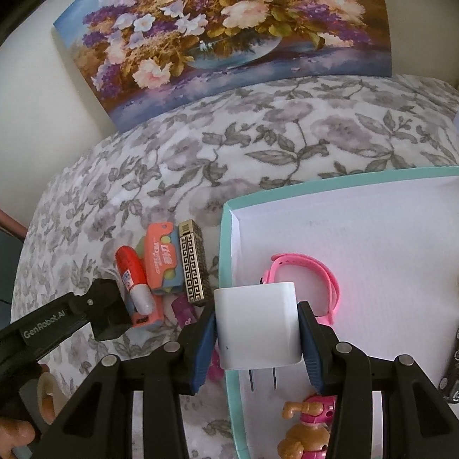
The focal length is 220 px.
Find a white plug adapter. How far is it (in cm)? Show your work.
Position in the image: (255, 317)
Edges: (217, 330), (298, 323)
Apparent span = √((298 - 217)² + (330 - 323)²) = 81 px
Real span ≈ 4.0 cm
Depth = focal length × real span / apparent span = 220 × 4.0 / 81 = 10.9 cm
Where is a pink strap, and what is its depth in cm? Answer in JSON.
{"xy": [307, 262], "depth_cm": 16.2}
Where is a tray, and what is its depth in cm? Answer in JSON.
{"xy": [397, 236], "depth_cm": 15.9}
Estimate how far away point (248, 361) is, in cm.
9.9
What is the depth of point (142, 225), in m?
0.245
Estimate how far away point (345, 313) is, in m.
0.151
